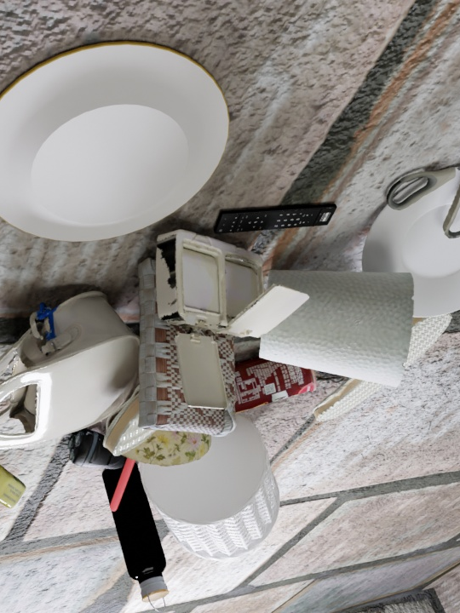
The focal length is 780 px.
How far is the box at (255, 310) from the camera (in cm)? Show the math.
Opposite edges: (208, 236), (208, 409)
Physical size ≈ 17.6 cm
Size in pixels = 409 - 236 = 173 px
Distance = focal length × physical size / size in pixels = 780 × 17.6 / 173 = 79.4 cm
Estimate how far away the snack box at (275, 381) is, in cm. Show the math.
Opposite edges: (235, 402), (315, 379)
Physical size ≈ 11.7 cm
Size in pixels = √((315 - 235)² + (402 - 379)²) = 83 px
Distance = focal length × physical size / size in pixels = 780 × 11.7 / 83 = 110.0 cm
